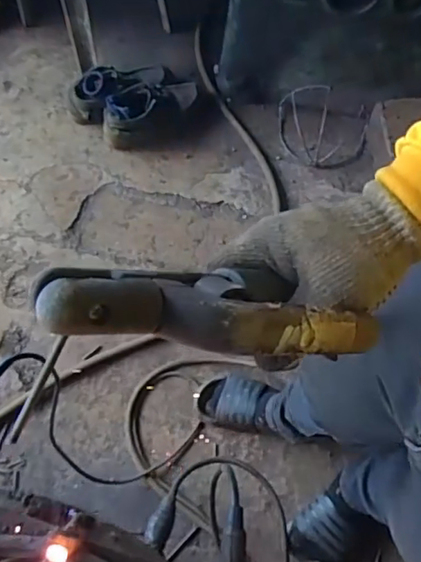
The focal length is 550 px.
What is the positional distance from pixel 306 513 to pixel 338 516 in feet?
0.20

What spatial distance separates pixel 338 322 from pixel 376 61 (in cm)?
123.7

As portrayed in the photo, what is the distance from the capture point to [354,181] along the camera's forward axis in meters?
1.39

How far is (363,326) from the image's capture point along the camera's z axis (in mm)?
307

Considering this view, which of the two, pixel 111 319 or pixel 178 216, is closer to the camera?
pixel 111 319

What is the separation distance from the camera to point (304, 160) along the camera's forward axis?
1.40m

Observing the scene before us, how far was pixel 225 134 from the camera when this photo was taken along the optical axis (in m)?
1.39

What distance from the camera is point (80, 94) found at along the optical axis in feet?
4.34

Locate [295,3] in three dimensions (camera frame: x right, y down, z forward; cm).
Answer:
(17.6, -57.5, 108.4)

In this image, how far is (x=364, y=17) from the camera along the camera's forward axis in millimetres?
1098

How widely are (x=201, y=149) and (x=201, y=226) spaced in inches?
8.22

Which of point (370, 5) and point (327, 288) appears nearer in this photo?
point (327, 288)

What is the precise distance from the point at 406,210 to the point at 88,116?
3.810 ft

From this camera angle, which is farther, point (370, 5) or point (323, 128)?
point (323, 128)

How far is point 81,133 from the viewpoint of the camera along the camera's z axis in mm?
1385

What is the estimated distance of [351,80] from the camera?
1369mm

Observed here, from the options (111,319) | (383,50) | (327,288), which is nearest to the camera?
(111,319)

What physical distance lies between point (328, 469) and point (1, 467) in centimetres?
63.8

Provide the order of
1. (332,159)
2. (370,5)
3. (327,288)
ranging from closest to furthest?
(327,288)
(370,5)
(332,159)

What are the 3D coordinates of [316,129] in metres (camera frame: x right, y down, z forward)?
(0.281, -0.403, 1.425)

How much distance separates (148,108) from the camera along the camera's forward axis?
1.31 m

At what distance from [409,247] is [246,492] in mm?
896

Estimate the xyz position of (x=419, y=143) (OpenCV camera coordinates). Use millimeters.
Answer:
(128, -84, 328)
